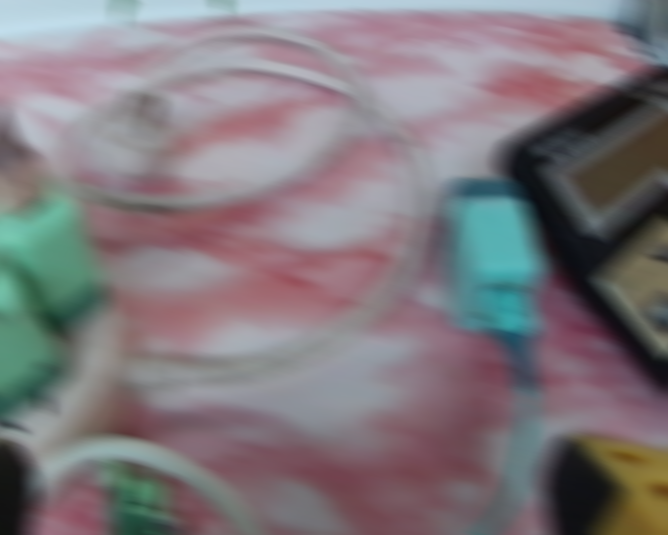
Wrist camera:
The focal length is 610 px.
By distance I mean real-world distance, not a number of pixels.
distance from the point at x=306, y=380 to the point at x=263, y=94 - 178 millimeters.
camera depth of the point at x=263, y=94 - 323 millimeters.
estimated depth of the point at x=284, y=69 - 327 millimeters.
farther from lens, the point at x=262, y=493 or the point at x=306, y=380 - The point at x=306, y=380.
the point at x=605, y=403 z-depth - 205 millimeters.
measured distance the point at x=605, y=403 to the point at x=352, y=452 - 96 millimeters.
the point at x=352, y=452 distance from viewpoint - 195 millimeters.
